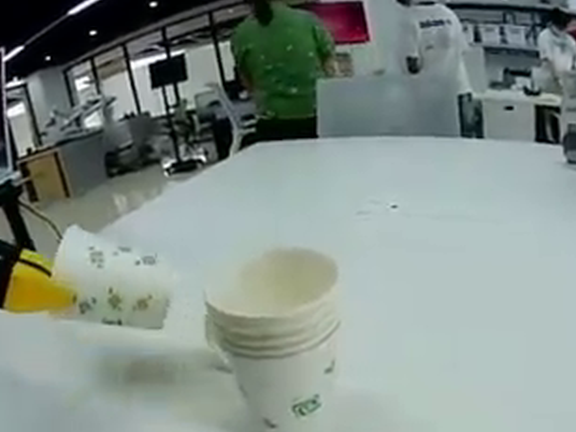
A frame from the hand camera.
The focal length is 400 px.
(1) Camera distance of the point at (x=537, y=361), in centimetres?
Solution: 24.9
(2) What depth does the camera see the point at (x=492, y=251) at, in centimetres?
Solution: 41.9
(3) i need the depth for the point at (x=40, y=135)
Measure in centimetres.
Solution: 428.4
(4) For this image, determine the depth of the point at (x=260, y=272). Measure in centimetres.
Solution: 23.7
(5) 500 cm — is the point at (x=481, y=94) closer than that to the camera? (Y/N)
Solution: Y
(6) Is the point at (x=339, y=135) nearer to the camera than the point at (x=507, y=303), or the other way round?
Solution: point at (x=507, y=303)
